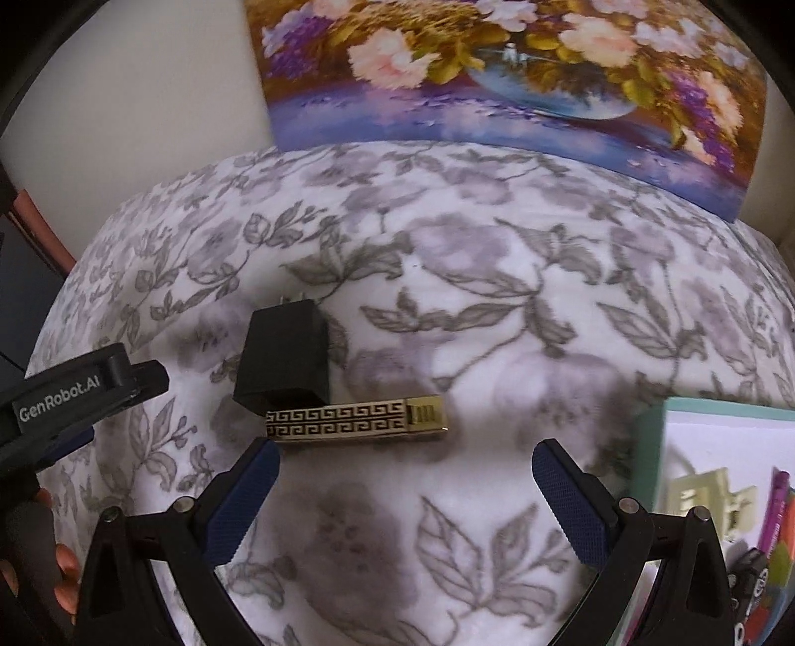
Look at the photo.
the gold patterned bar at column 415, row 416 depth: 4.7 in
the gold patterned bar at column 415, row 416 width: 0.6 in
